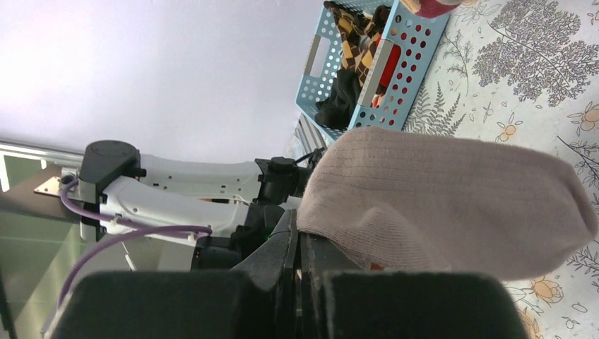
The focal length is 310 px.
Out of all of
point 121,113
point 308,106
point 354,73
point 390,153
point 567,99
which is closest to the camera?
point 390,153

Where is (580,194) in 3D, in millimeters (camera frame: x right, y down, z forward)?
(157, 12, 170)

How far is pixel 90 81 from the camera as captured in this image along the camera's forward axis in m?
0.727

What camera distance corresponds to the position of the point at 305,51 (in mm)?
773

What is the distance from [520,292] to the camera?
0.247 m

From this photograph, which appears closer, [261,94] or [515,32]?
[515,32]

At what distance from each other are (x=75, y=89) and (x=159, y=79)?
0.199 metres

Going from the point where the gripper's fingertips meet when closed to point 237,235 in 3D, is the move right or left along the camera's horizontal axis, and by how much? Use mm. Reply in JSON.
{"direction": "left", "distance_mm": 79}

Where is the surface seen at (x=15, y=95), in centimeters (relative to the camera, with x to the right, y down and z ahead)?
(-67.9, -18.3, 71.7)

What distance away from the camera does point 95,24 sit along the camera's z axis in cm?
66.0

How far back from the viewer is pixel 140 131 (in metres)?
0.821

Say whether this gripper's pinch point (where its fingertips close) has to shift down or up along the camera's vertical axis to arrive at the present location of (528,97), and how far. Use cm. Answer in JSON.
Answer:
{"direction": "up", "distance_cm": 8.6}

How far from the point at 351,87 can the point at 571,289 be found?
1.197ft

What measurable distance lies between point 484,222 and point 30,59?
922 millimetres

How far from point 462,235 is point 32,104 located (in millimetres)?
960

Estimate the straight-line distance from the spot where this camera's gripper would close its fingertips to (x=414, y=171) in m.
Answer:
0.059

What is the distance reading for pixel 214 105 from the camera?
0.816 m

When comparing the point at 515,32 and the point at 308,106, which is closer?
the point at 515,32

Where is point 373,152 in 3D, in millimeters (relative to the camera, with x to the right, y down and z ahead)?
(35, -10, 150)

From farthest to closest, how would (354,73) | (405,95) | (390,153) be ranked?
1. (354,73)
2. (405,95)
3. (390,153)

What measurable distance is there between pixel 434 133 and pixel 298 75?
51.6 cm

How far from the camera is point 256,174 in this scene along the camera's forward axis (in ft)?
1.746

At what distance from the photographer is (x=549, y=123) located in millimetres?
248

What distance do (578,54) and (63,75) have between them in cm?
91.9

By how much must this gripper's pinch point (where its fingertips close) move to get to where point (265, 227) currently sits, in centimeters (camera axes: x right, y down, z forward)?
(-4.6, 5.2, 24.3)

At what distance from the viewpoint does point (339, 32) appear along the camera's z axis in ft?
1.813

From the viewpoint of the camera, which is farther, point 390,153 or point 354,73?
point 354,73
